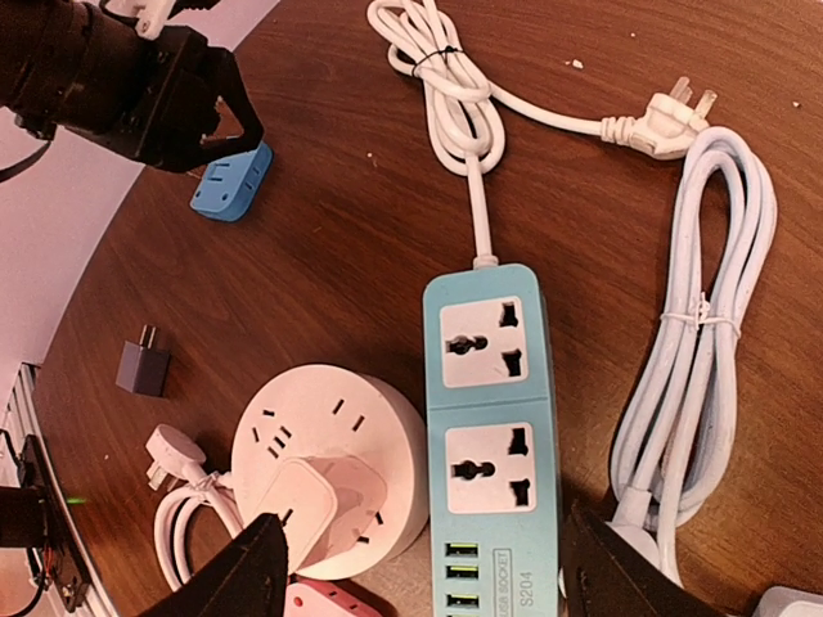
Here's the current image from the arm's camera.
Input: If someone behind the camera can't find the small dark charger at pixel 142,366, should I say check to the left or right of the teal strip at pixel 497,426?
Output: Left.
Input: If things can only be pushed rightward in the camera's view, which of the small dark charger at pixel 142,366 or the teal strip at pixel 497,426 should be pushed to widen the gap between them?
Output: The teal strip.
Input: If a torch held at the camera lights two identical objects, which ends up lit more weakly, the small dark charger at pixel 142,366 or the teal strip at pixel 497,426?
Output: The small dark charger.
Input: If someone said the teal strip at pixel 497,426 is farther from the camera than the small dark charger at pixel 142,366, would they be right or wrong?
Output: Wrong.
